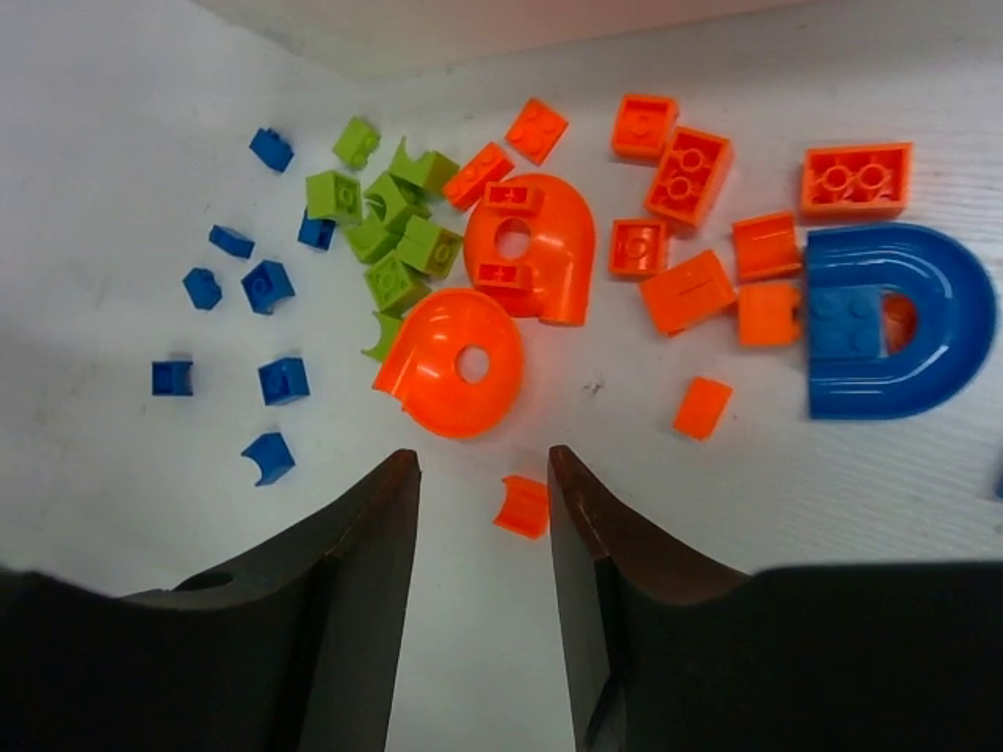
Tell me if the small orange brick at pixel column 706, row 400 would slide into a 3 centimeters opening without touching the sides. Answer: Yep.
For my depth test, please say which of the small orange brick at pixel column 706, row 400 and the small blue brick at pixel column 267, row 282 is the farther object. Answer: The small blue brick is deeper.
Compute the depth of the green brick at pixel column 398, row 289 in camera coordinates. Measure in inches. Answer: Around 8.4 inches.
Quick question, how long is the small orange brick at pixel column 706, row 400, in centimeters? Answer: I'd guess 1.6 centimeters.
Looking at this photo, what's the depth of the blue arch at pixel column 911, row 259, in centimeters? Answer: 14.4 centimeters or so.
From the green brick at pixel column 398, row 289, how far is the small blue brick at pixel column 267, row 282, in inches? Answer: Roughly 2.6 inches in a straight line.
